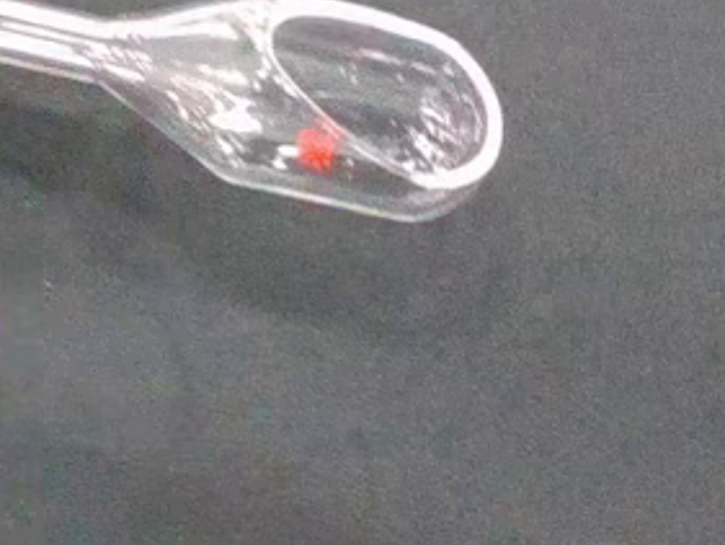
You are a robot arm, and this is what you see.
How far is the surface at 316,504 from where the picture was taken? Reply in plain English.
Looking through the camera, the surface at 316,504 is about 10.5 inches away.
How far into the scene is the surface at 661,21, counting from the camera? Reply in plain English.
In this image, the depth of the surface at 661,21 is roughly 12.9 inches.
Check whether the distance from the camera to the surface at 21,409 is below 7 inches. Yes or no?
No
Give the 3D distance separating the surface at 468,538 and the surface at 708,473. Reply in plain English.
The surface at 708,473 lies at a distance from the surface at 468,538 of about 1.8 inches.
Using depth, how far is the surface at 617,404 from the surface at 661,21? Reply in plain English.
The surface at 617,404 and the surface at 661,21 sit about 3.6 inches from each other.
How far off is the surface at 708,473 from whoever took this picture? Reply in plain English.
The z-distance from the camera to the surface at 708,473 is 11.0 inches.
